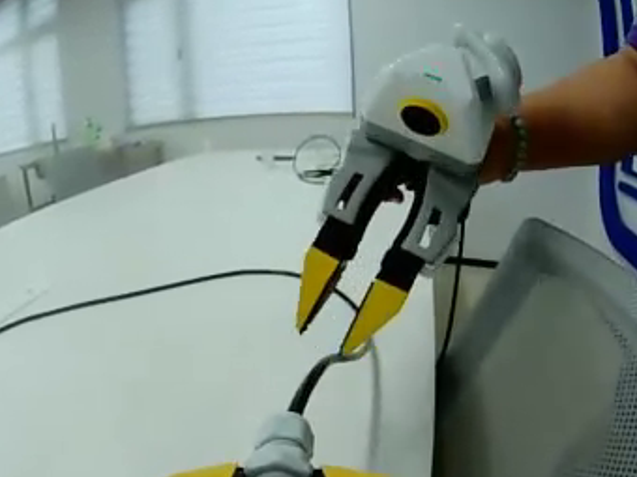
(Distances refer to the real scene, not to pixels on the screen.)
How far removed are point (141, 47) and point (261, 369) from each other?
3010 millimetres

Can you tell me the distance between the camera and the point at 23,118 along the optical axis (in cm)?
302.0

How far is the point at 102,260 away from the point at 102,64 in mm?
2849

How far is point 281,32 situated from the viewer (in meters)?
2.35

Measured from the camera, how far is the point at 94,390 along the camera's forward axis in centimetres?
32.5

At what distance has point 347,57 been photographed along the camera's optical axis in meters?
2.31

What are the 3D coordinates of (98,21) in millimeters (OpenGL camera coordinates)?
(-1733, 1886, -2571)

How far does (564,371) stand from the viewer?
233 millimetres

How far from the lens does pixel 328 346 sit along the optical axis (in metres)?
0.41

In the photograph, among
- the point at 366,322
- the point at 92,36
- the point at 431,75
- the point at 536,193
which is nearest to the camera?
the point at 431,75

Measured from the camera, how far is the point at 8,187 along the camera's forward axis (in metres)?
2.81

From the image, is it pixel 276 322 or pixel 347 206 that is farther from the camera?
pixel 276 322

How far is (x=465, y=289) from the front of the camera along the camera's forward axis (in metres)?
2.27

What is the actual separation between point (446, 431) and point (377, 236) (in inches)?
17.97

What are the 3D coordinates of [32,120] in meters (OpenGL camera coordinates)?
(-2.694, 1.256, -3.002)

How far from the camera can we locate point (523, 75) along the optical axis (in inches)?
81.04

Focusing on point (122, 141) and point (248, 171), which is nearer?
point (248, 171)

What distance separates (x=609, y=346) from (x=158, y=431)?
35.0cm

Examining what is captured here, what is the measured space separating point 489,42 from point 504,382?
0.838 feet

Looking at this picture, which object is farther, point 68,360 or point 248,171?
point 248,171

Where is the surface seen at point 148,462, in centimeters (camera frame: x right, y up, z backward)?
(-12.9, -17.1, -24.9)

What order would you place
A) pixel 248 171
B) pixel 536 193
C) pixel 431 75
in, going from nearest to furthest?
pixel 431 75 < pixel 248 171 < pixel 536 193

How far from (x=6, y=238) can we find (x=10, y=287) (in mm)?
423
